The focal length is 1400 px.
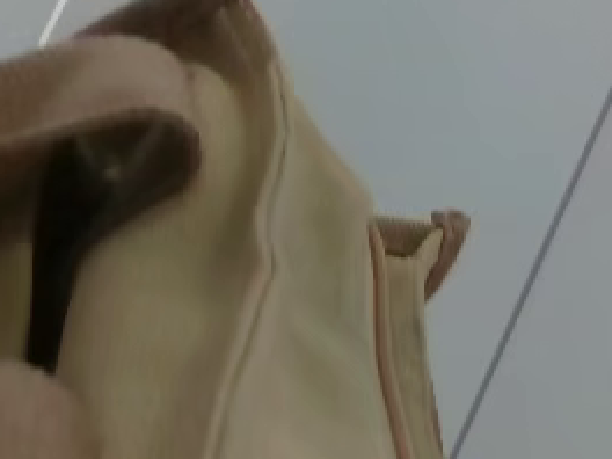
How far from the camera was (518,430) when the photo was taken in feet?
1.919

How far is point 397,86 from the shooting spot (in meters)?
0.709

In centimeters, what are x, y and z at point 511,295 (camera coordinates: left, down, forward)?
(-9.1, 2.9, 61.7)

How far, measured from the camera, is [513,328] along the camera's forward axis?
1.991 ft

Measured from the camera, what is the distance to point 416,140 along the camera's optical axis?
68.8 cm

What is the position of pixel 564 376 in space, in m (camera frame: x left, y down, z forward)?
(-0.109, 0.062, 0.584)

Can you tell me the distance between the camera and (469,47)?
27.31 inches

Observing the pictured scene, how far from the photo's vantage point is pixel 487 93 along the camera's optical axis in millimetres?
675

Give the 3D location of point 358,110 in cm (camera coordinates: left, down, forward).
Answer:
(-2.6, -6.0, 71.6)

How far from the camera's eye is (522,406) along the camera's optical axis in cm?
58.9

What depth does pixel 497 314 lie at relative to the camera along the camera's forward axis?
617 millimetres

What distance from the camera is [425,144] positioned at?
2.240 feet
